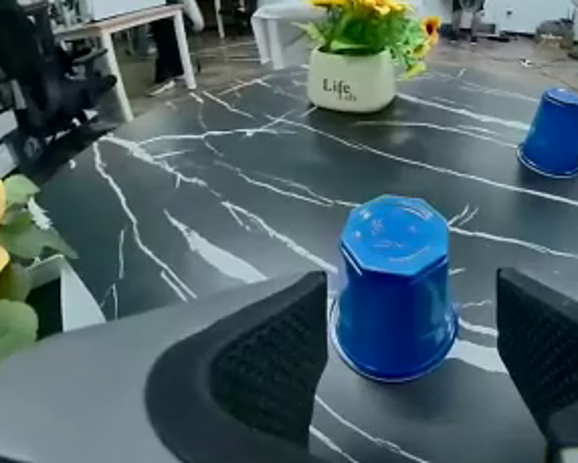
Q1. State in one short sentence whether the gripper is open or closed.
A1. The gripper is open.

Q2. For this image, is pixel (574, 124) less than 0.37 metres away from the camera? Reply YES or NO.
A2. YES.

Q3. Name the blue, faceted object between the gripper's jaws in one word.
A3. Cup

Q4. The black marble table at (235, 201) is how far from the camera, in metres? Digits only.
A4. 0.295

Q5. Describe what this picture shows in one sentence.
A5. A gripper reaches toward an upside-down blue cup on a black table with white marble-like veins, with another blue cup to the right and a white pot of yellow flowers farther back.

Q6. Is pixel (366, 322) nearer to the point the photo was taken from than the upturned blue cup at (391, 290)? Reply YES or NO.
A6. NO.

